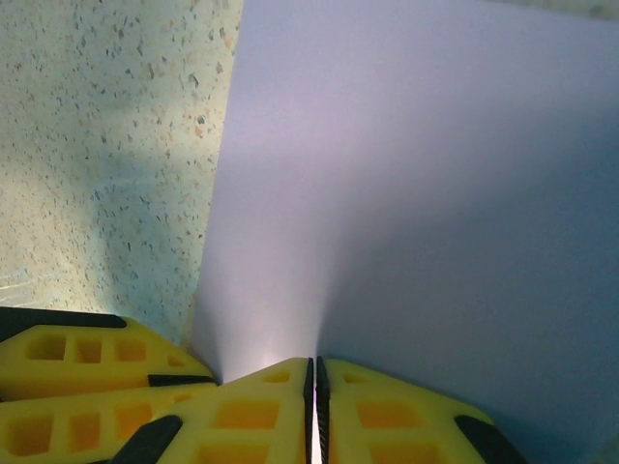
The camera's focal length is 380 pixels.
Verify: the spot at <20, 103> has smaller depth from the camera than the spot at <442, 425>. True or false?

False

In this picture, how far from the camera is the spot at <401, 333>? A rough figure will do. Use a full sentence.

Measured from the camera, the spot at <401, 333> is 8 cm away.

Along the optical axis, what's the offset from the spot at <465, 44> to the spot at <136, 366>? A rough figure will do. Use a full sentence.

Compared with the spot at <465, 44>, the spot at <136, 366> is farther from the lens by 6 cm.

